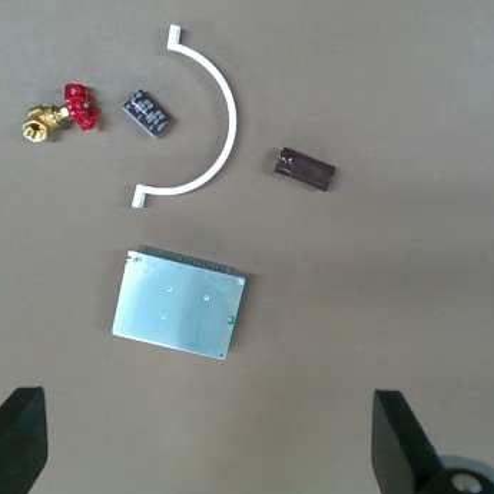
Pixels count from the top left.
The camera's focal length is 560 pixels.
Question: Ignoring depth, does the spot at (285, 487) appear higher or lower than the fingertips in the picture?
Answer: Lower

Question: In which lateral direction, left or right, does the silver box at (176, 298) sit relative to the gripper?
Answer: Left

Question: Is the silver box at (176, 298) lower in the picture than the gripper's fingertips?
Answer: No

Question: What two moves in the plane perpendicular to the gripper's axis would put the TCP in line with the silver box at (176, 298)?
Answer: Left by 6.4 cm and down by 7.2 cm

